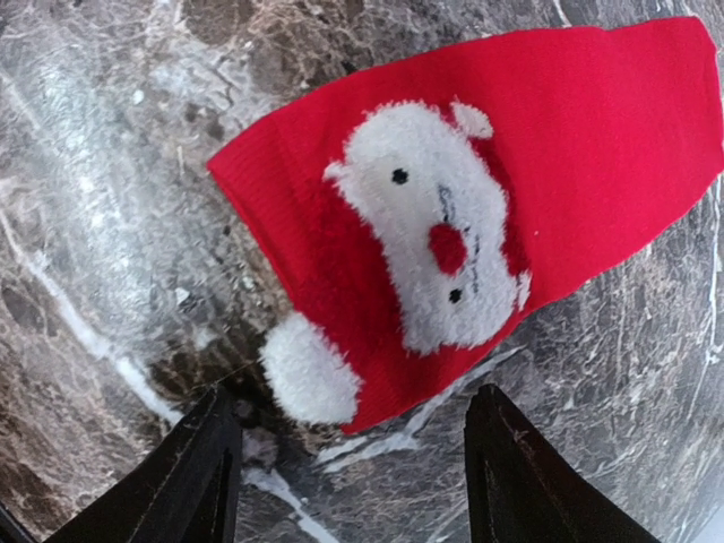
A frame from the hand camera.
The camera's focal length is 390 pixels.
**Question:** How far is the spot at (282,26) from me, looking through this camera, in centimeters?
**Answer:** 7.8 cm

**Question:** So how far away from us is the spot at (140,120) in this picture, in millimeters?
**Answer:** 74 mm

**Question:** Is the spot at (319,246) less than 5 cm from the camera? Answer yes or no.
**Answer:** no

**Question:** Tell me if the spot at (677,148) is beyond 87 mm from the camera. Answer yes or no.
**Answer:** yes

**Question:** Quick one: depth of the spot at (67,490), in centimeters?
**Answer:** 8.2 cm

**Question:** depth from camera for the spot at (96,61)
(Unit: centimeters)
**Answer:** 6.8 cm

